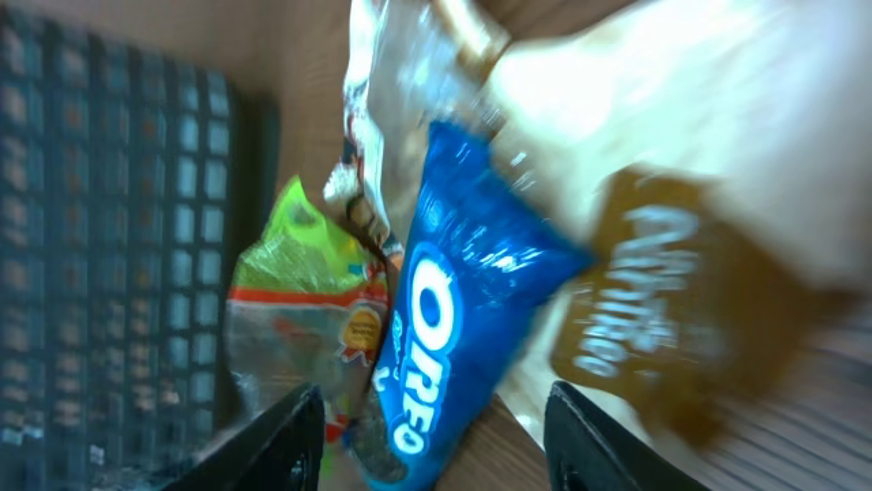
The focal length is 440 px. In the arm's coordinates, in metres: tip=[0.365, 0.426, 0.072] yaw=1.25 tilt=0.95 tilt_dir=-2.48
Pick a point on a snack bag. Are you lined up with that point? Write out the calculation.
Snack bag: at (488, 263)
Spot straight below the gripper: (560, 370)
Error right in the picture ≈ -0.003 m
Error up in the picture ≈ 0.031 m
Picture right, in the arm's axes = (cos(yaw), sin(yaw)) = (cos(1.25), sin(1.25)) = (0.315, 0.949)
Picture up, in the arm's axes = (-sin(yaw), cos(yaw)) = (-0.949, 0.315)
Move = error right * picture right + error up * picture up = -0.003 * (0.315, 0.949) + 0.031 * (-0.949, 0.315) = (-0.030, 0.007) m
Target = tip + move = (0.365, 0.426) + (-0.030, 0.007) = (0.335, 0.433) m
Distance to move = sqrt((-0.030)^2 + 0.007^2) = 0.031 m
Lined up (within 0.02 m)? 0.031 >= 0.02, so no
